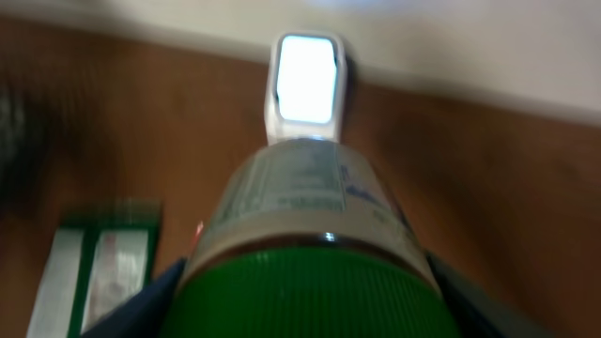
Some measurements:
point 457,156 depth estimate:
404 mm
nearer of point 593,99 and point 222,229:
point 222,229
sensor-to-point 393,51 distance:
381 mm
point 316,25 distance from viewpoint:
376 mm
